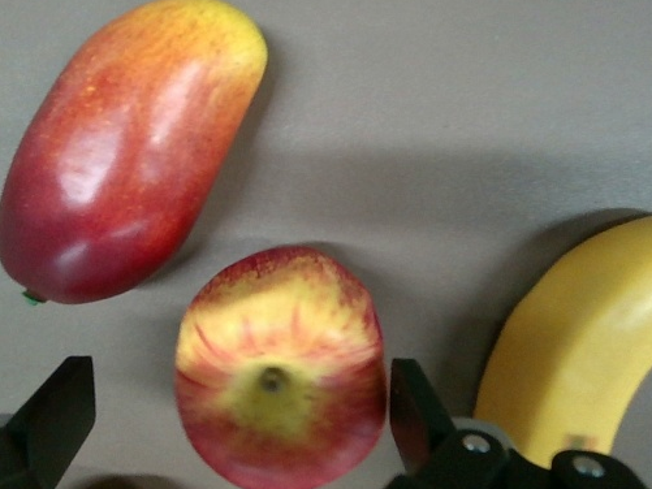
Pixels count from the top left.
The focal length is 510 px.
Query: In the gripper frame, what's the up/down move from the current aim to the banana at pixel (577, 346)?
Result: Up by 14 millimetres
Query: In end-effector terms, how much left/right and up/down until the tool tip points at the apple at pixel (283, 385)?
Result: Right by 13 millimetres and up by 10 millimetres
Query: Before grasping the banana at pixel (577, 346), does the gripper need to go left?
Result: No
